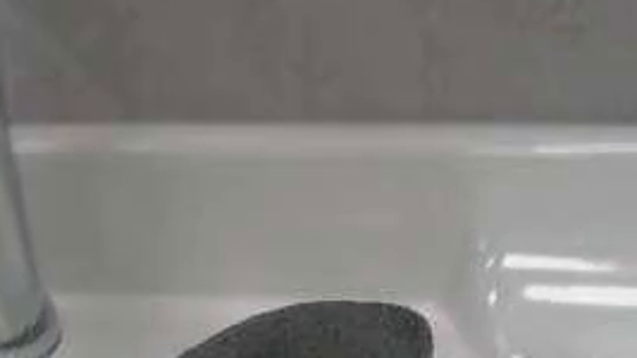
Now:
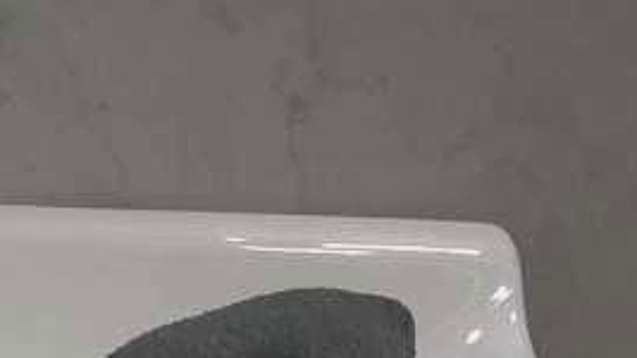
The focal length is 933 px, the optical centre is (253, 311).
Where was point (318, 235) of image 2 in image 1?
out of view
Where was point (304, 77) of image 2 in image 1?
out of view
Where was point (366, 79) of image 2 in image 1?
out of view
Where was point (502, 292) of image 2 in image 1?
out of view
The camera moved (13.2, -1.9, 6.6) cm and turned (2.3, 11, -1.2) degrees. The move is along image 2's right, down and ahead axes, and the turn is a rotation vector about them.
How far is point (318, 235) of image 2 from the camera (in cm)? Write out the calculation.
In image 1: out of view, so can't triangulate
Depth ~ 30.7 cm
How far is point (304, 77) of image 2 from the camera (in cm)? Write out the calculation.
In image 1: out of view, so can't triangulate
Depth ~ 29.2 cm
